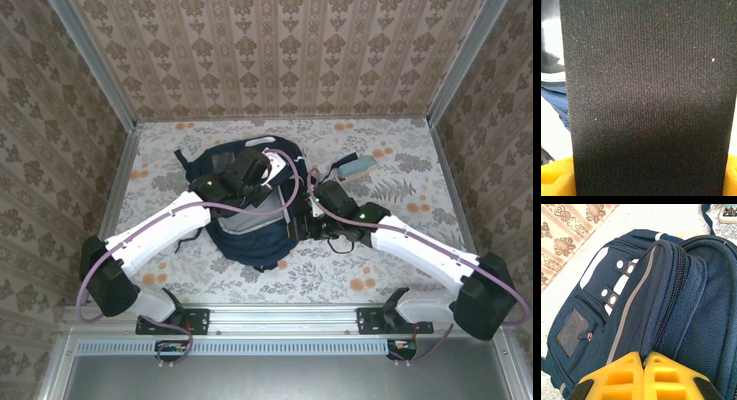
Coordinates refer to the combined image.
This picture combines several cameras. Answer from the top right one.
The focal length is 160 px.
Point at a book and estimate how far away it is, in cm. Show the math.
Pixel: (650, 81)
Endpoints: (567, 98), (735, 98)
Apparent size = 735 - 567 = 168 px
True size ≈ 6.2 cm
Depth = focal length · true size / apparent size = 160 · 6.2 / 168 = 5.9 cm
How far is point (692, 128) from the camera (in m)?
0.060
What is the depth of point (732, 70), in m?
0.056
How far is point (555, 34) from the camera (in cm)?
19.6
